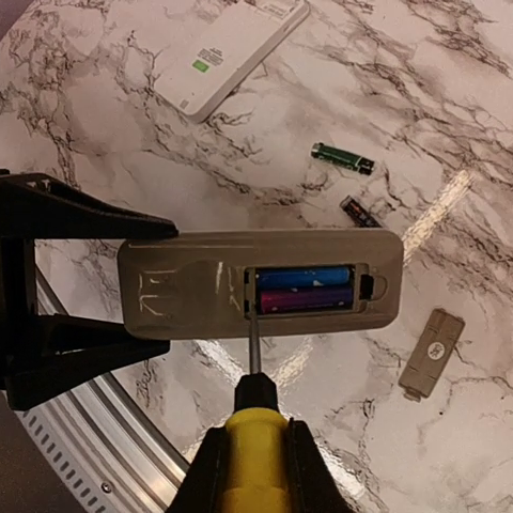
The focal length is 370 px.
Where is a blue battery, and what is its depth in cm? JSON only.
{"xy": [307, 277], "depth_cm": 15.7}
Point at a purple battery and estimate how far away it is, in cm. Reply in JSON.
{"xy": [276, 301], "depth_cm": 15.5}
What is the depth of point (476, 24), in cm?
21.8
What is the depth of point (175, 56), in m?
0.29
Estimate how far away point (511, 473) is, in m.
0.18
